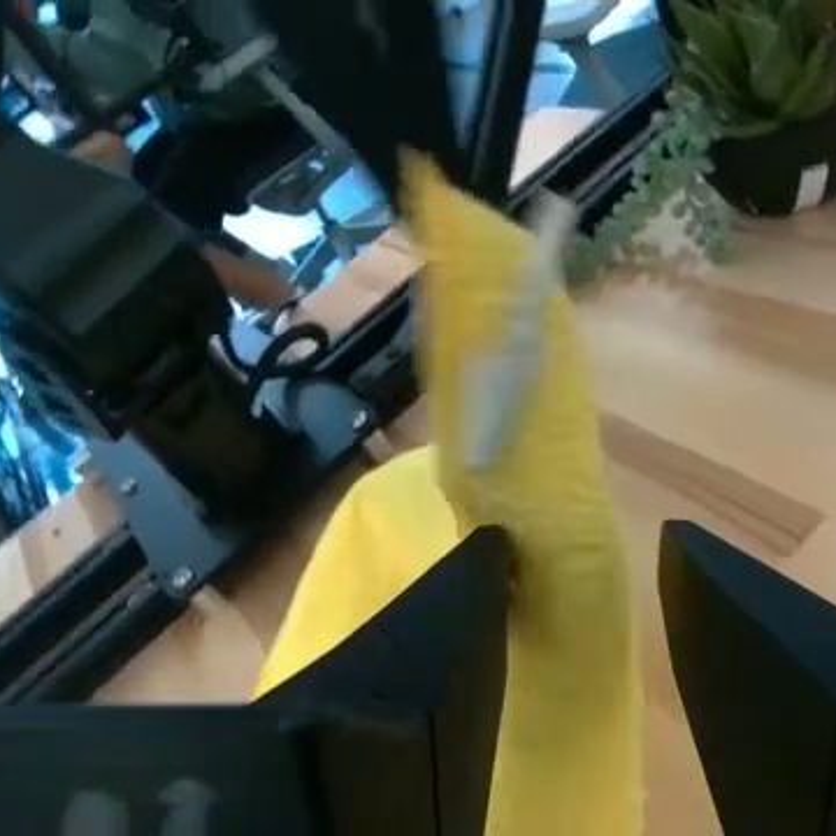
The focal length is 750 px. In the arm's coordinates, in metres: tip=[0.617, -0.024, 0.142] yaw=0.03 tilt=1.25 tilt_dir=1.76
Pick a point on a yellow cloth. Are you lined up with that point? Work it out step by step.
Yellow cloth: pixel (514, 465)
Where the gripper would land, going straight down: (578, 556)
Error right in the image ≈ -0.002 m
Error up in the image ≈ 0.005 m
Image right, in the arm's axes = (cos(yaw), sin(yaw)) = (cos(0.03), sin(0.03)) = (1.000, 0.030)
Image up, in the arm's axes = (-sin(yaw), cos(yaw)) = (-0.030, 1.000)
Move = error right × image right + error up × image up = -0.002 × (1.000, 0.030) + 0.005 × (-0.030, 1.000) = (-0.002, 0.005) m
New position = tip + move = (0.617, -0.024) + (-0.002, 0.005) = (0.615, -0.019) m
Distance to move = √((-0.002)² + 0.005²) = 0.005 m
Lined up (within 0.02 m)? 0.005 < 0.02, so yes
